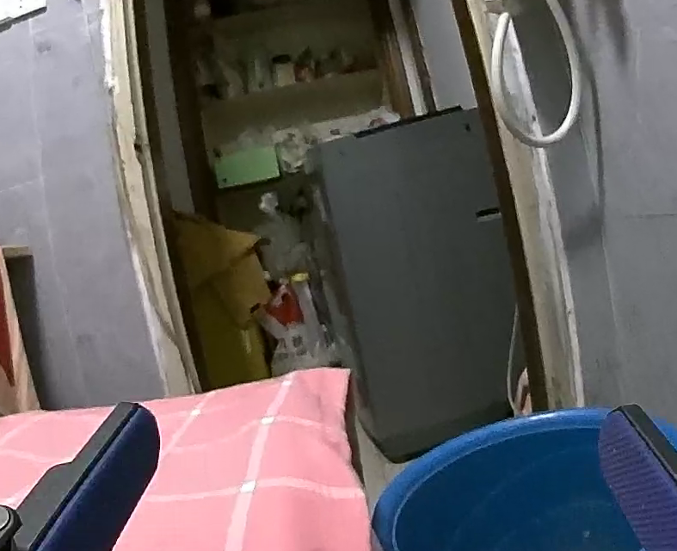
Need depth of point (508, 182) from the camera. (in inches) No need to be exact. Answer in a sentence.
The distance between the lens and point (508, 182) is 39 in.
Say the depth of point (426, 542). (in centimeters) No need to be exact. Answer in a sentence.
The range from the camera to point (426, 542) is 44 cm.
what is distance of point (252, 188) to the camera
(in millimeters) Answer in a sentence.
Point (252, 188) is at a depth of 2023 mm.
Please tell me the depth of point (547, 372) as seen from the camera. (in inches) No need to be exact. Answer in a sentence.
Point (547, 372) has a depth from the camera of 39 in.
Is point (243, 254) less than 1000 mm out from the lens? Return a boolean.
false
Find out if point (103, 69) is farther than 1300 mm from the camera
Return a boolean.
false
